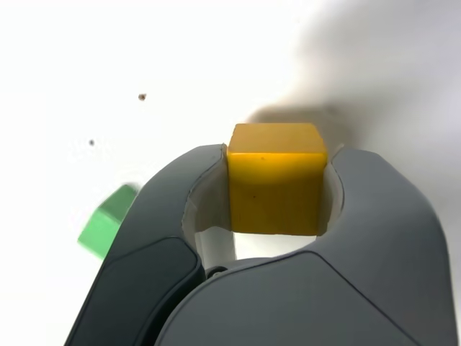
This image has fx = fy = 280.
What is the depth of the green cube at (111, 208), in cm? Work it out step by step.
Real span ≈ 5.2 cm
Endpoints: (90, 250), (123, 185)
Apparent span = sqrt((123 - 90)^2 + (250 - 185)^2) = 73 px
Depth = focal length * real span / apparent span = 280 * 5.2 / 73 = 19.9 cm
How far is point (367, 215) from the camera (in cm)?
7.3
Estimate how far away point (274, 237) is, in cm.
22.1
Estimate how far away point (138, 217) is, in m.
0.084
